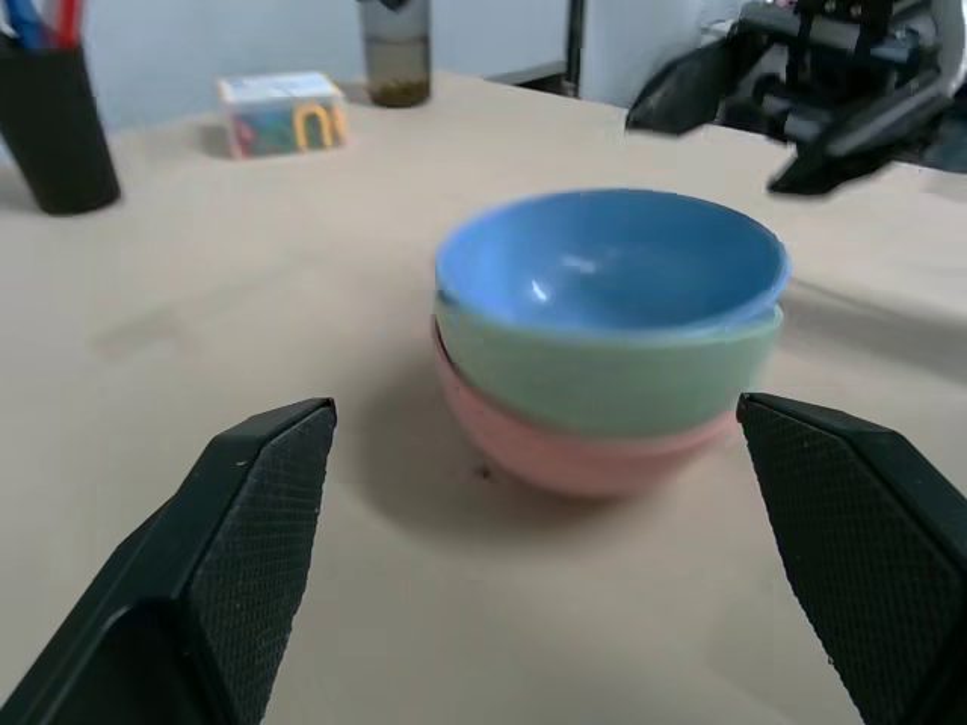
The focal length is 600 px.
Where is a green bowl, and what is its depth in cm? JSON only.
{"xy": [585, 385], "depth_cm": 19.6}
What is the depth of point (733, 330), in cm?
19.6
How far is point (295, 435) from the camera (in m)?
0.085
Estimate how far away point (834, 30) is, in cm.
24.8
